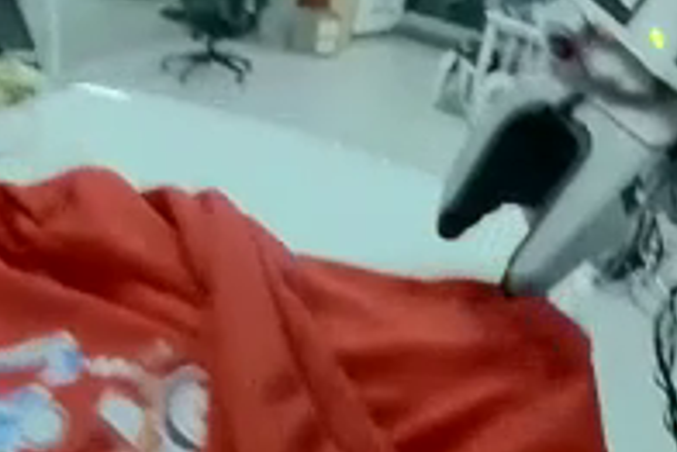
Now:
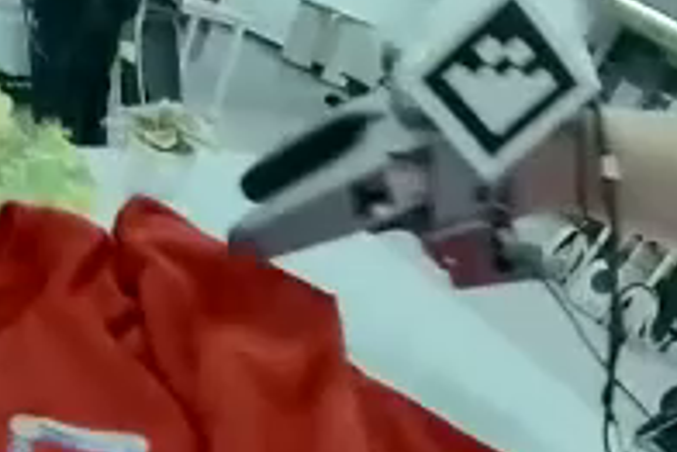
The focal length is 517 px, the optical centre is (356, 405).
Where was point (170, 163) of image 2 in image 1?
[14, 116]
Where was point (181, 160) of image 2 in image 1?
[22, 109]
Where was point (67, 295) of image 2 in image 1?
out of view
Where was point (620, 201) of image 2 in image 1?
moved
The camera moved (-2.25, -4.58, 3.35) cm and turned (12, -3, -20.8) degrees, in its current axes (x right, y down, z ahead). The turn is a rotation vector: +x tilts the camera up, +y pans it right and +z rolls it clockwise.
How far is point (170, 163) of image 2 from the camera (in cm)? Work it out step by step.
In image 1: (14, 116)
Lens distortion: too large to triangulate
Estimated depth ≈ 39.1 cm
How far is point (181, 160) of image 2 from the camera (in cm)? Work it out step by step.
In image 1: (22, 109)
Lens distortion: too large to triangulate
Estimated depth ≈ 39.5 cm
